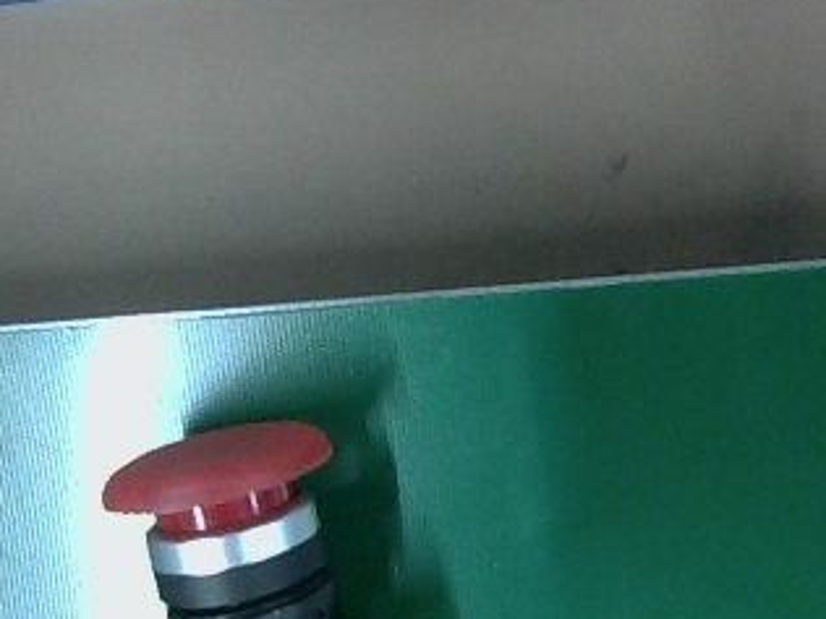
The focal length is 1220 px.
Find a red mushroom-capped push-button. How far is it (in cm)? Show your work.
Pixel: (226, 479)
Edges: (110, 509), (330, 454)
Apparent size = √((330 - 110)² + (509 - 454)²) = 227 px
Physical size ≈ 3.9 cm
Depth = focal length · physical size / apparent size = 1220 · 3.9 / 227 = 21.0 cm
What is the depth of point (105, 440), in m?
0.23
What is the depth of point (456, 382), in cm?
22.0
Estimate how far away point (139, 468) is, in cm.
21.3
